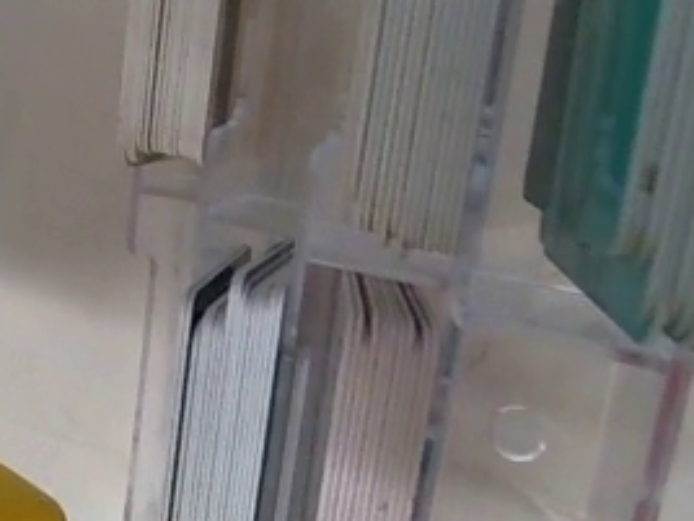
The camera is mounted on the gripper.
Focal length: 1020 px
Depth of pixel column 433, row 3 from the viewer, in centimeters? 10.2 centimeters
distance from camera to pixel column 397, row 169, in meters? 0.104 meters
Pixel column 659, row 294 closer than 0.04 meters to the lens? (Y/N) N
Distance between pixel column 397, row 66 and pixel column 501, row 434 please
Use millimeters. 116 millimeters
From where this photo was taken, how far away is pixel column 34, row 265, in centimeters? 23.3 centimeters
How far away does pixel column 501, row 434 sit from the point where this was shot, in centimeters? 20.3 centimeters
